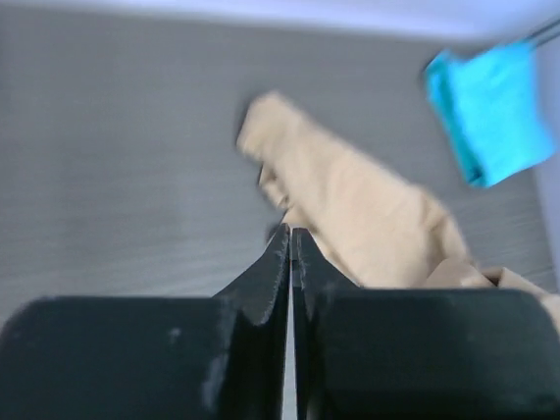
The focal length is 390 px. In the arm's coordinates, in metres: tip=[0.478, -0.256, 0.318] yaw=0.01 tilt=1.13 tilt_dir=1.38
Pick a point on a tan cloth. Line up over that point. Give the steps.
Tan cloth: pixel (376, 224)
Where the gripper would land: (187, 256)
Offset right in the image ≈ 0.236 m
Offset up in the image ≈ 0.043 m
Image right, in the arm's axes = (cos(yaw), sin(yaw)) = (cos(0.01), sin(0.01)) = (1.000, 0.010)
Image up, in the arm's axes = (-sin(yaw), cos(yaw)) = (-0.010, 1.000)
Move = offset right * image right + offset up * image up = 0.236 * (1.000, 0.010) + 0.043 * (-0.010, 1.000) = (0.236, 0.045) m
Goal = tip + move = (0.478, -0.256) + (0.236, 0.045) = (0.714, -0.211) m
Distance to move = sqrt(0.236^2 + 0.045^2) = 0.240 m
Already lined up (within 0.02 m)? 0.240 >= 0.02, so no
